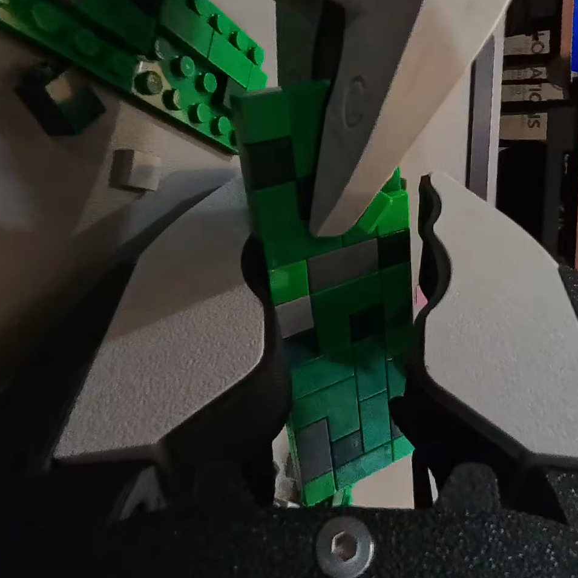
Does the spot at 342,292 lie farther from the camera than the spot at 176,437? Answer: Yep
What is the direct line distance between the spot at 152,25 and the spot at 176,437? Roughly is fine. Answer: 8cm
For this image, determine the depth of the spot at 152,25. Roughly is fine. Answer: 10cm
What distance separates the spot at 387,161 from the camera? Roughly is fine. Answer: 7cm
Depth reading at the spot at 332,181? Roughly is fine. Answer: 8cm
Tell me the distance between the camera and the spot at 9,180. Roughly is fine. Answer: 9cm
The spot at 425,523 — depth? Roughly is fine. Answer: 5cm
